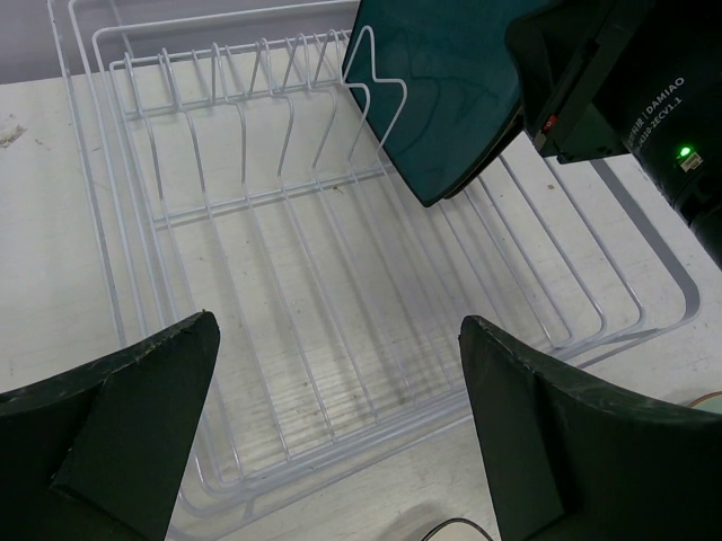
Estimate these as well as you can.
1. The dish rack at (249, 202) right of the gripper?
no
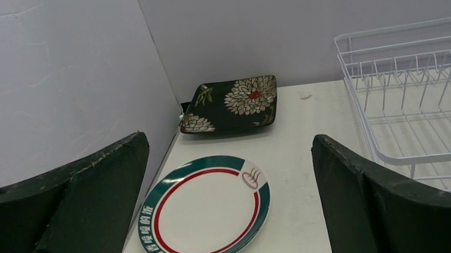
2. The round green-rimmed plate at (207, 210) right of the gripper?
no
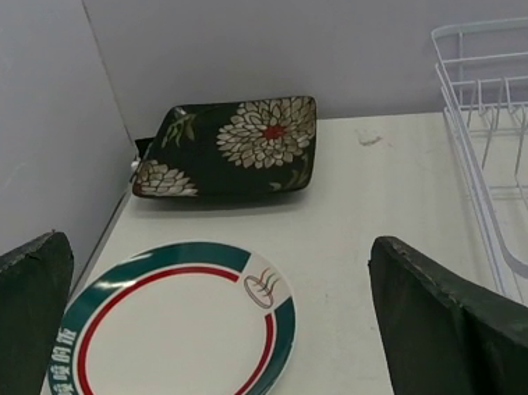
3. The round green-rimmed plate at (172, 347) right of the gripper?
no
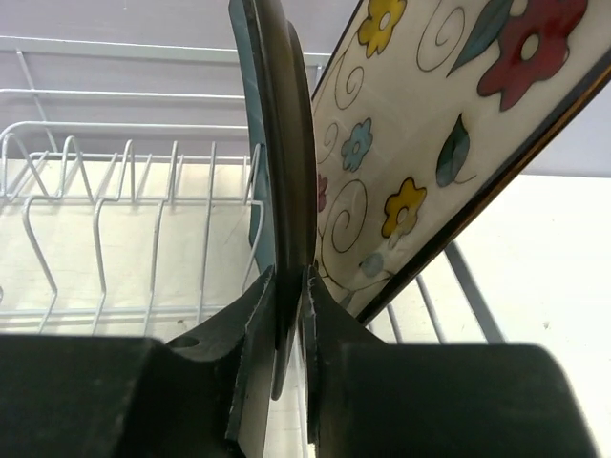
4. The cream floral plate at (442, 94) right of the gripper?
yes
